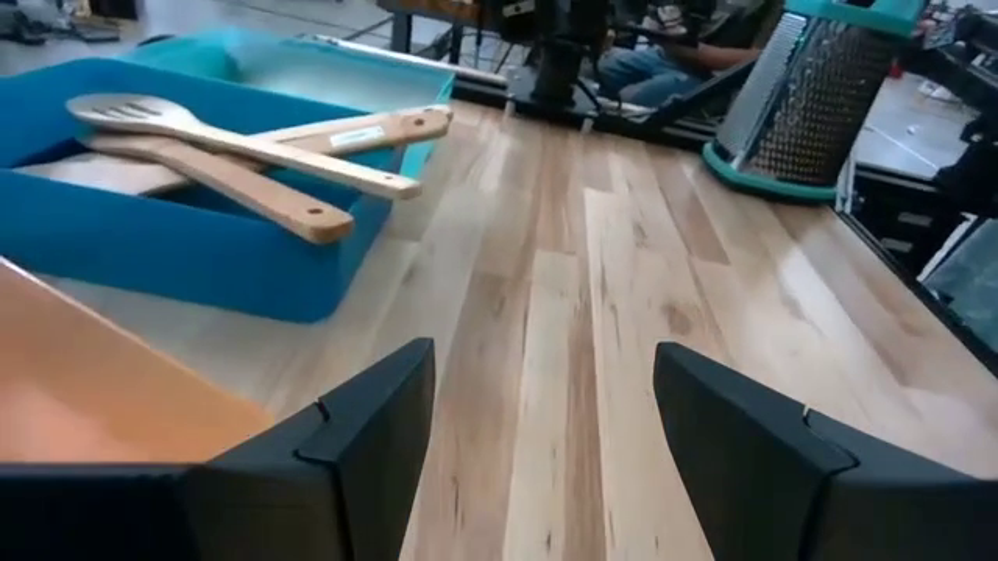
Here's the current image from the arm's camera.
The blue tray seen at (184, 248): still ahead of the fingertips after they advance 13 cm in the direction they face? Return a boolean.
True
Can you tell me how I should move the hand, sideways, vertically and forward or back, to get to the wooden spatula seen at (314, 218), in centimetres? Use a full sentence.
In the end effector's own frame, reaching the wooden spatula seen at (314, 218) takes a move of 10.5 cm to the left, 0.0 cm up and 15.3 cm forward.
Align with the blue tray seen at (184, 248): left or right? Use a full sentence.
Compared with the jaws, the blue tray seen at (184, 248) is off to the left.
